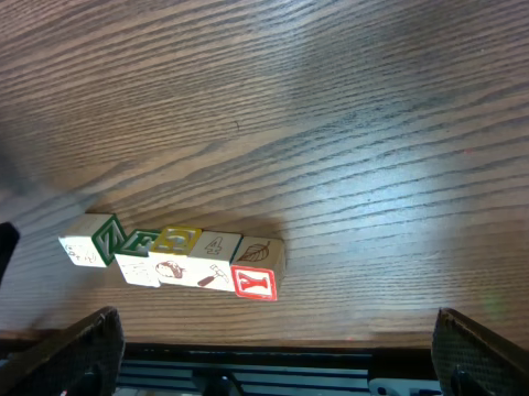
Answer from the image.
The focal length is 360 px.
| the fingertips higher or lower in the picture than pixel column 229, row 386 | higher |
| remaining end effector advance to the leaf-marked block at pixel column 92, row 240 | 5.9 in |
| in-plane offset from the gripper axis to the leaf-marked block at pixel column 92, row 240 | 5.3 in left / 2.6 in down |
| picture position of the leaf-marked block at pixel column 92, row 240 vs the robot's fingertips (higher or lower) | higher |
